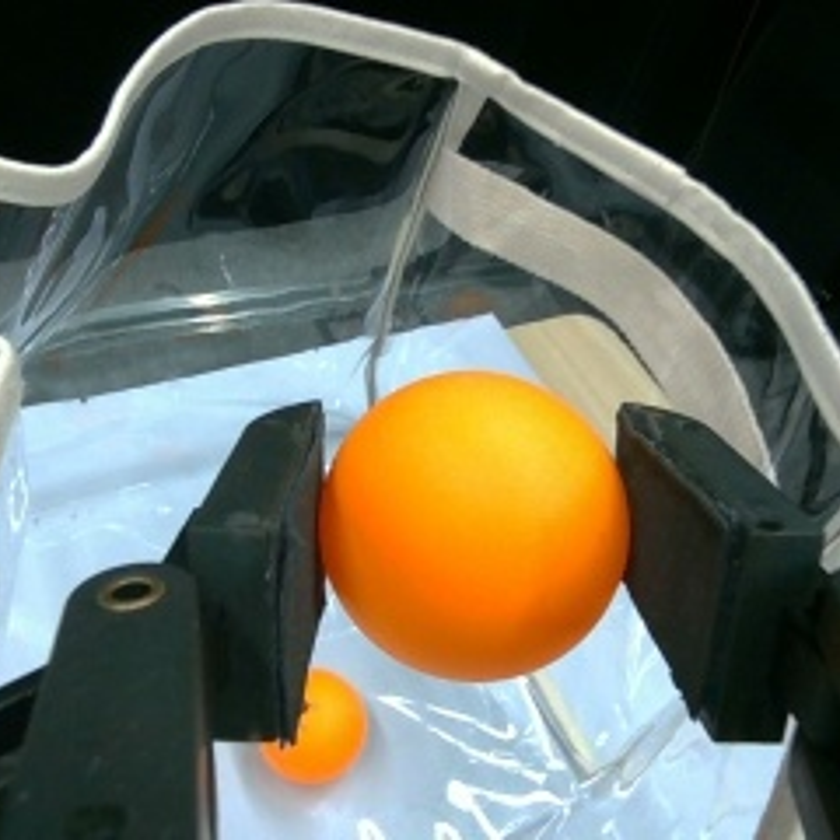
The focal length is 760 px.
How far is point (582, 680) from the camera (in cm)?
33.7
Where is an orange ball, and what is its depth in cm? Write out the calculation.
Location: (313, 761)
Edge pixels: (291, 778), (351, 688)
Size in pixels = √((351 − 291)² + (778 − 688)²) = 108 px
True size ≈ 3.7 cm
Depth = focal length × true size ÷ size in pixels = 760 × 3.7 ÷ 108 = 26.0 cm
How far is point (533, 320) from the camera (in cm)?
51.0
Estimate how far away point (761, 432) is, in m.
0.210
